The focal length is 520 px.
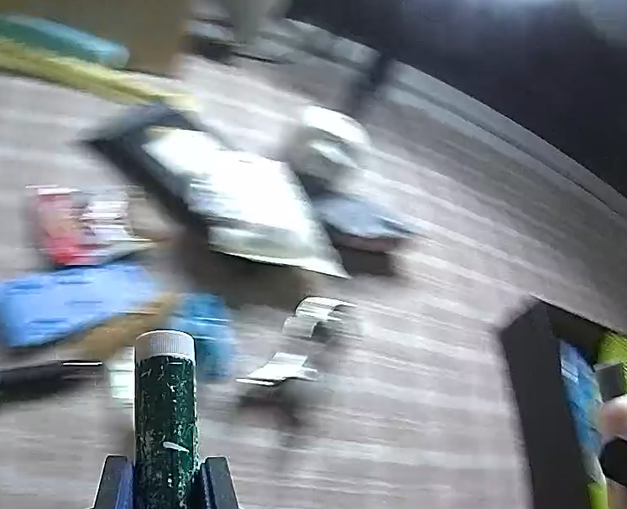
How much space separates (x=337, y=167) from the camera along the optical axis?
1.169 feet

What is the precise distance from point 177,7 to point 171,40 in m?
0.03

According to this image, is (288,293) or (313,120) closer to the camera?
(288,293)

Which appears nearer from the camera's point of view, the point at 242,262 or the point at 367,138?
the point at 242,262

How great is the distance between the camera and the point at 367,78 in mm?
437

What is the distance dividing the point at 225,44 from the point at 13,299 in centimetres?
32.7

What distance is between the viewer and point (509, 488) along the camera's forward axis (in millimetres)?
306

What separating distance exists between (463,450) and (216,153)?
0.25 meters

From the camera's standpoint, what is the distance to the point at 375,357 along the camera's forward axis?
31.2cm

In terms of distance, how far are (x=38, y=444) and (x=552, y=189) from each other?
2.307 ft

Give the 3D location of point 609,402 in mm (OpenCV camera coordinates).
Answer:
(257, 105, 369)

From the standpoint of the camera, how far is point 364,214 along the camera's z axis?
35.1 cm

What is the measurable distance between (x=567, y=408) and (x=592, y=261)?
0.38 metres

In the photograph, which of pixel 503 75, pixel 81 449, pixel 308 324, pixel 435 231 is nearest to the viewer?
pixel 81 449

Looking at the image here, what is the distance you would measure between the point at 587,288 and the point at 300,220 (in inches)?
16.40

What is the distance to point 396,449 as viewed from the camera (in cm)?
27.8

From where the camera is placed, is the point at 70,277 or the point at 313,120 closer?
the point at 70,277

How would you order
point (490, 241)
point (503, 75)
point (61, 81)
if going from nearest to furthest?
point (61, 81) < point (490, 241) < point (503, 75)

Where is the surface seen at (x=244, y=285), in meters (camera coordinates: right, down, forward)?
(-0.040, 0.018, 0.295)

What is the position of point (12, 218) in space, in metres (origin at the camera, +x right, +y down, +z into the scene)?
(-0.162, -0.024, 0.248)

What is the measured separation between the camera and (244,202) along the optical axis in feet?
0.95

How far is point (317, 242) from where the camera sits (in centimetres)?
31.7

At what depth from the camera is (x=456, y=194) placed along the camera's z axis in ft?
1.64
